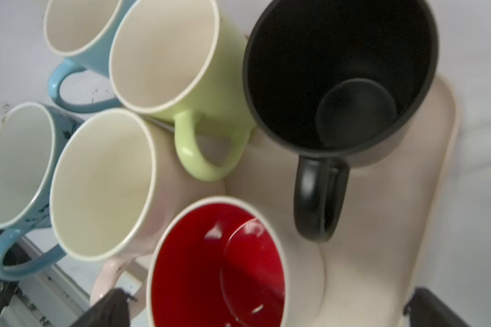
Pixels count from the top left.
- Spin the picture half a turn in its own plane. Which side of the red-lined white mug at (x=235, y=284) is the black mug at (x=341, y=48) on then, right or left?
= left
- Is the red-lined white mug at (x=235, y=284)'s pixel column index in the image higher than the black mug at (x=341, y=48)'s?
= no
- Scrolling through this picture from its lower end, which of the red-lined white mug at (x=235, y=284) or the black mug at (x=341, y=48) do you come across first?
= the red-lined white mug
